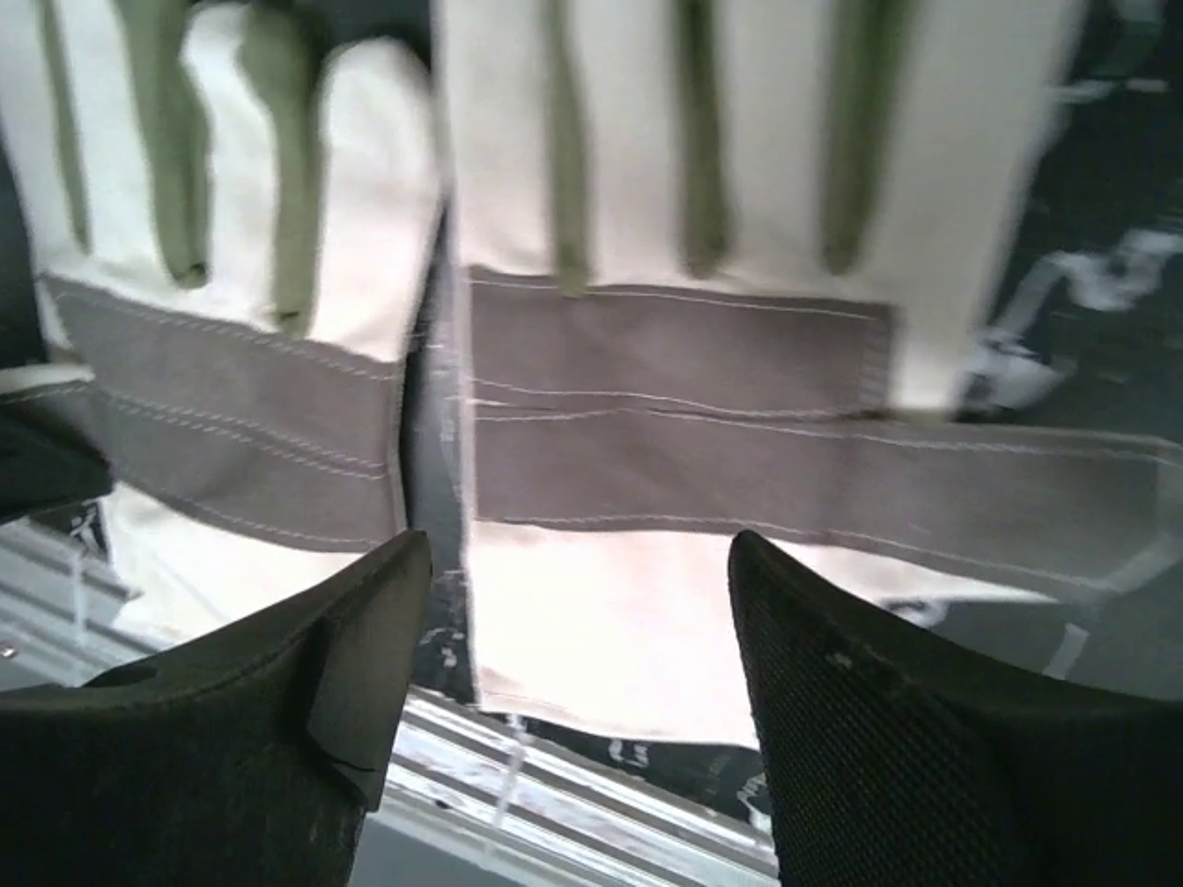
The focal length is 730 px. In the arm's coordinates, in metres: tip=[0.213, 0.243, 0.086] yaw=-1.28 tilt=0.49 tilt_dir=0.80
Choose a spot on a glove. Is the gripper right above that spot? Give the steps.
Glove: at (231, 198)
Where the gripper would land: (641, 426)
Gap right in the image ~ -0.125 m
Gap up in the image ~ 0.058 m
Image right, in the arm's axes = (cos(yaw), sin(yaw)) = (cos(-1.28), sin(-1.28)) = (0.287, -0.958)
Image up, in the arm's axes = (-sin(yaw), cos(yaw)) = (0.958, 0.287)
Move = gap right * image right + gap up * image up = -0.125 * (0.287, -0.958) + 0.058 * (0.958, 0.287) = (0.020, 0.136) m
Target = tip + move = (0.213, 0.243) + (0.020, 0.136) = (0.233, 0.379) m
Length of the move = sqrt(0.020**2 + 0.136**2) = 0.137 m
Lined up (within 0.02 m)? 0.137 >= 0.02, so no
